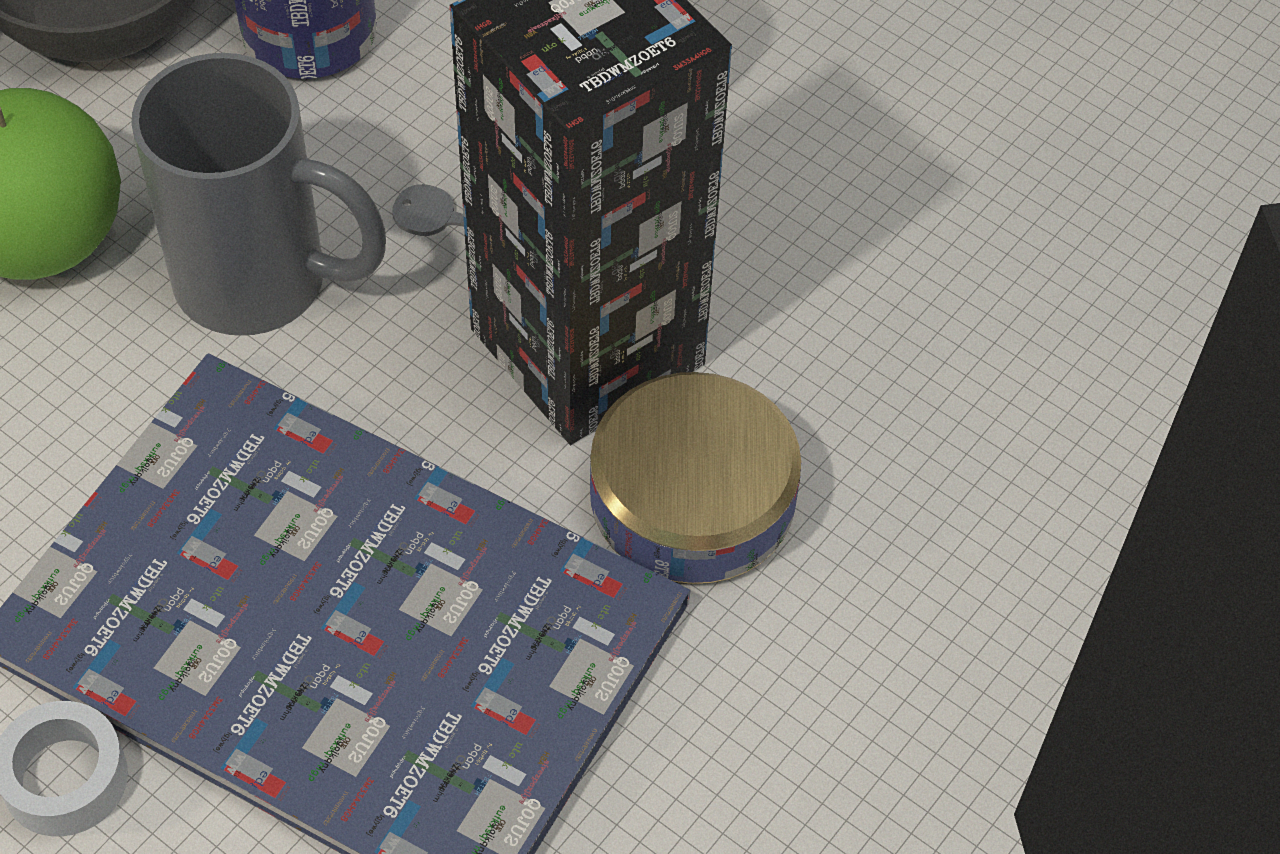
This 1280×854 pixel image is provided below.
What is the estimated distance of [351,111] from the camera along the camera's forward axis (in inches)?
40.83

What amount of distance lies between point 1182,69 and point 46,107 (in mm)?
524

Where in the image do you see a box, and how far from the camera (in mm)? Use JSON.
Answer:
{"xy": [589, 191], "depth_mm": 806}

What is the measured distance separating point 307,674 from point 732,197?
303mm

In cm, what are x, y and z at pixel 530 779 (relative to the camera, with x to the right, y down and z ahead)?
(-4.1, 13.3, 84.1)

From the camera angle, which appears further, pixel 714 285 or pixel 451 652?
pixel 714 285

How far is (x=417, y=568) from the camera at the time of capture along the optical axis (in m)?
0.890

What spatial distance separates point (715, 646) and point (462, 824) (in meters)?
0.127

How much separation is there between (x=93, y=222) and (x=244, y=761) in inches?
9.85

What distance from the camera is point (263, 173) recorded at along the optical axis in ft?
2.907

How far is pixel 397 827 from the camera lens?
83.0 cm

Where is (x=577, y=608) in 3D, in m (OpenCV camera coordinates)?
(-0.025, 0.072, 0.882)

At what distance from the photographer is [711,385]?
0.915m

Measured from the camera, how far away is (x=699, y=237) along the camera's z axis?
88.0 centimetres

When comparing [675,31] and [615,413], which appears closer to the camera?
[675,31]

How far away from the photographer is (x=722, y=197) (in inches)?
39.93

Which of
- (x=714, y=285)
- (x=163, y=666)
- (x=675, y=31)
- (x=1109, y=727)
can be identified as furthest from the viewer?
(x=714, y=285)

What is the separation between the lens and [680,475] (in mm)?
890
